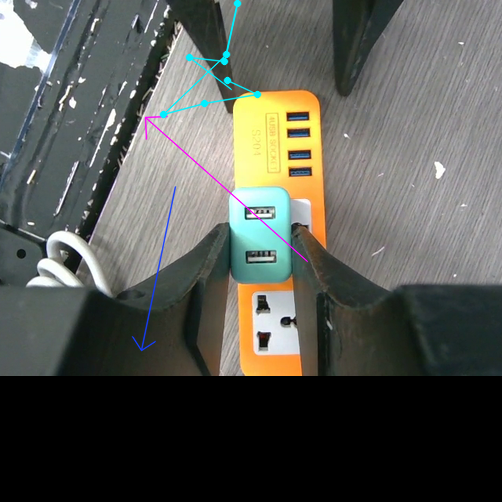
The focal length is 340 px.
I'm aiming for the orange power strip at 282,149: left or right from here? right
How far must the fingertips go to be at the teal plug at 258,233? 1.6 cm
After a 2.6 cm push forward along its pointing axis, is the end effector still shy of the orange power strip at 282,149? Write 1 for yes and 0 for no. 1
